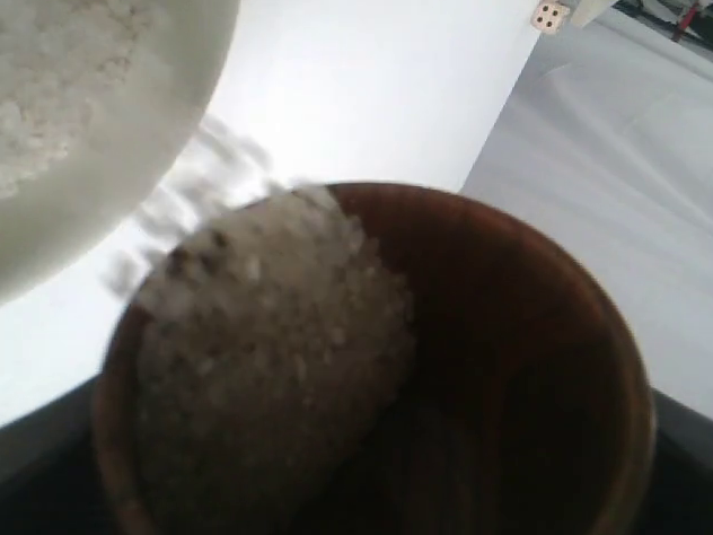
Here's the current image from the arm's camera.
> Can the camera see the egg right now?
no
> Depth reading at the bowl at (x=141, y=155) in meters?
0.14
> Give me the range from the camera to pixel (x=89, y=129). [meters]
0.14
